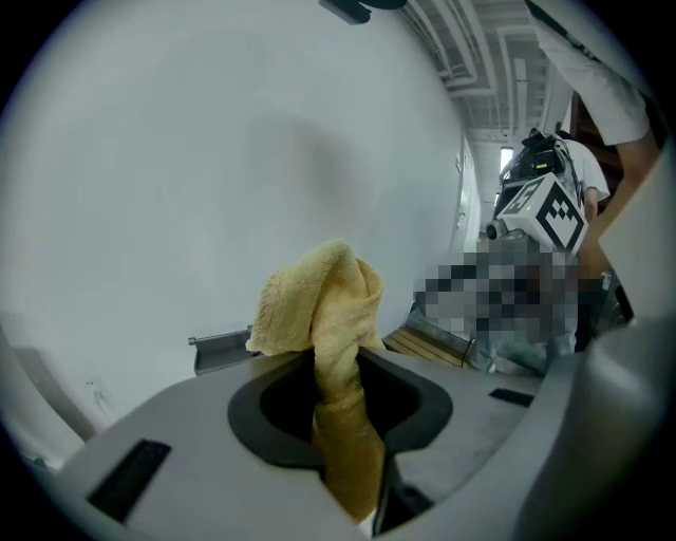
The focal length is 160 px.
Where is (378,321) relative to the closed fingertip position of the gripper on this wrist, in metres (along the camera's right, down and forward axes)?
(0.233, 0.253, 0.796)

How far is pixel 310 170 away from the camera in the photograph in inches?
15.86

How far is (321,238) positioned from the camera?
49.4 cm

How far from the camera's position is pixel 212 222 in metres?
0.29

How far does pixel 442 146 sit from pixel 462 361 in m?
1.58

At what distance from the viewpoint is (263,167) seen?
0.32 metres

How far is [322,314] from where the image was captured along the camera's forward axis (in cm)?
9.4

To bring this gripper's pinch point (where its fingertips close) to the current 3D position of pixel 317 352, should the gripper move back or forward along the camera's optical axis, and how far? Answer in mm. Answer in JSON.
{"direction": "back", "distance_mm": 22}

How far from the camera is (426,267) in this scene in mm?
1223

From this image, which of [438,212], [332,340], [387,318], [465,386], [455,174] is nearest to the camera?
[465,386]

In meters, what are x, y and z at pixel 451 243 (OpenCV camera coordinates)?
(1.306, -0.307, 1.600)

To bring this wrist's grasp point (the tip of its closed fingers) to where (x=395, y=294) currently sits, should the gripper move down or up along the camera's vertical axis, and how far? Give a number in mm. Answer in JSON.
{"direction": "down", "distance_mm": 97}

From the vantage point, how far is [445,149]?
1.00 m

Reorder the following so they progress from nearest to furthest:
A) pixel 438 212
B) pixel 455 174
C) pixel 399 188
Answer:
1. pixel 399 188
2. pixel 438 212
3. pixel 455 174

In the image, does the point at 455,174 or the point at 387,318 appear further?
the point at 455,174

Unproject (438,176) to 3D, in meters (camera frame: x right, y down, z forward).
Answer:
(0.773, -0.716, 1.003)

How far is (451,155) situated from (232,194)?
1794 millimetres

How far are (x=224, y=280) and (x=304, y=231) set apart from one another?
250 millimetres

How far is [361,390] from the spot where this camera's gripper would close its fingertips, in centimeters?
3.4

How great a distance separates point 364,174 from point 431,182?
2.366ft

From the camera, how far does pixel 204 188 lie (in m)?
0.26

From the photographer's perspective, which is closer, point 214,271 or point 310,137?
point 214,271

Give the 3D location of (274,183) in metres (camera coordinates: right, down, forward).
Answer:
(-0.158, -0.216, 0.353)

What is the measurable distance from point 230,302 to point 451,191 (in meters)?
1.87

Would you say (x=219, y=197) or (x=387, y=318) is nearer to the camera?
(x=219, y=197)

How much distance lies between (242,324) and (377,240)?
0.60 metres

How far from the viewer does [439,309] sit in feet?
0.43
